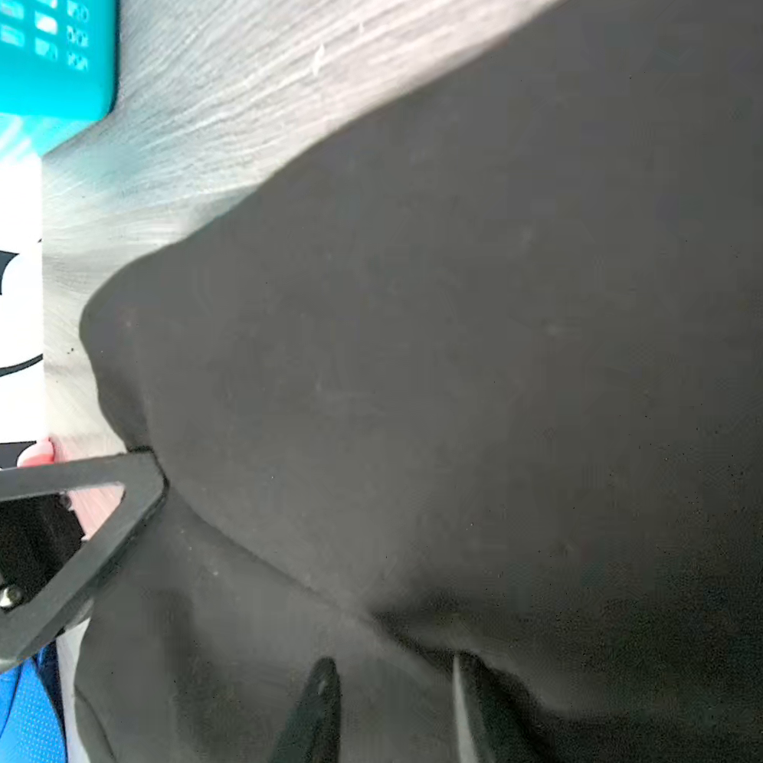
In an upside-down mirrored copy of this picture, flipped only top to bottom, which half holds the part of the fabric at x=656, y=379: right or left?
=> right
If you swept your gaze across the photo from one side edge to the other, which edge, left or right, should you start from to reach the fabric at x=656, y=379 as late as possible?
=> left
